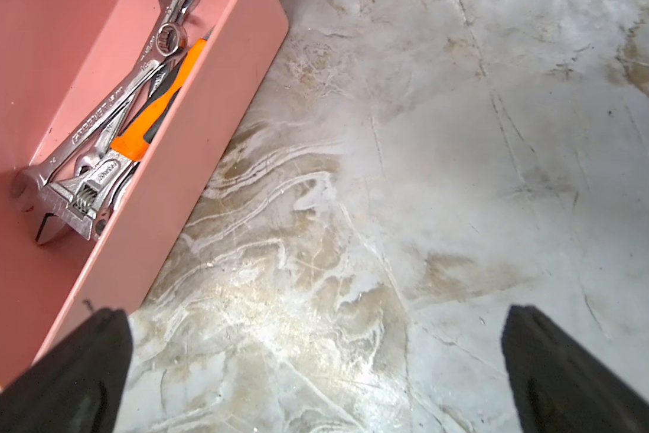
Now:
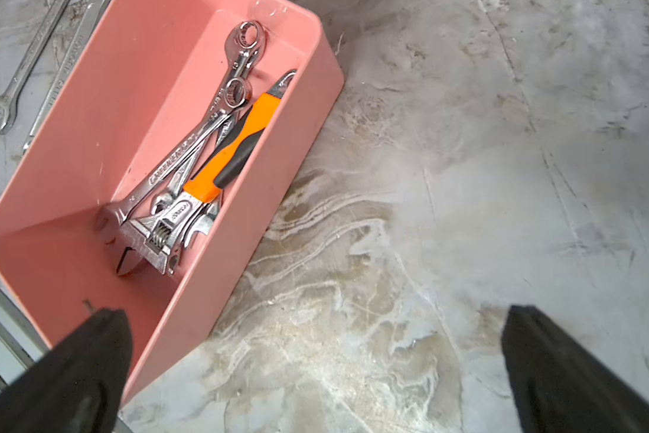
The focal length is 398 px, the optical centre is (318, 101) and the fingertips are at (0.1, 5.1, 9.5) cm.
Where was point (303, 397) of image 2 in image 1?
[245, 360]
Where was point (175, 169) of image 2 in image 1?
[101, 126]
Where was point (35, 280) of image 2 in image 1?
out of view
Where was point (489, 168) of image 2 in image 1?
[439, 115]
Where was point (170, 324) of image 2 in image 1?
[88, 290]
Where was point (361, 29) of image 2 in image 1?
out of view
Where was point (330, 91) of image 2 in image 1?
[272, 38]
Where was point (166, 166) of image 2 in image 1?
[91, 123]
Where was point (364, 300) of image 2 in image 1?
[308, 257]
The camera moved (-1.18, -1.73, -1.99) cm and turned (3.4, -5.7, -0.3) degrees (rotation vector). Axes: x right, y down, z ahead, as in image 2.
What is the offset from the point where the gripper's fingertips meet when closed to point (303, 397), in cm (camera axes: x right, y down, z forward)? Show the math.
Match in image 1: (245, 360)
Lens distortion: small
Without the rotation = (245, 360) rotated by (-3.4, 5.7, 0.3) degrees = (282, 391)
Shift in x = 282 − 303 = -21 px
Pixels from centre = 282 − 318 = -36 px
Depth = (focal length × move right − pixels from centre × move ahead) / shift = (398 × (-1.18) − (-36) × (-1.99)) / (-21) = (-469.64 − 71.64) / (-21) = -541.28 / (-21) = 25.8 cm
Right of the camera ≈ -1.0 cm
Down from the camera ≈ 18.0 cm
From the fingertips = (right, down, depth) − fingertips = (-1.0, 18.0, 25.8) − (0.1, 5.1, 9.5) = (-1.1, 12.9, 16.3) cm
Between the fingers? no
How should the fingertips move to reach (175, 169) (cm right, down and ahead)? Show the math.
Match in image 1: (101, 126)
Lens distortion: small
Without the rotation = (101, 126) rotated by (-3.4, 5.7, 0.3) degrees = (149, 147)
Shift in x = 149 − 175 = -26 px
Pixels from centre = 149 − 318 = -169 px
Depth = (focal length × move right − pixels from centre × move ahead) / shift = (398 × (-1.18) − (-169) × (-1.99)) / (-26) = (-469.64 − 336.31) / (-26) = -805.95 / (-26) = 31.0 cm
Right of the camera ≈ -11.2 cm
Down from the camera ≈ 5.0 cm
From the fingertips = (right, down, depth) − fingertips = (-11.2, 5.0, 31.0) − (0.1, 5.1, 9.5) = (-11.3, -0.1, 21.5) cm
Between the fingers? no
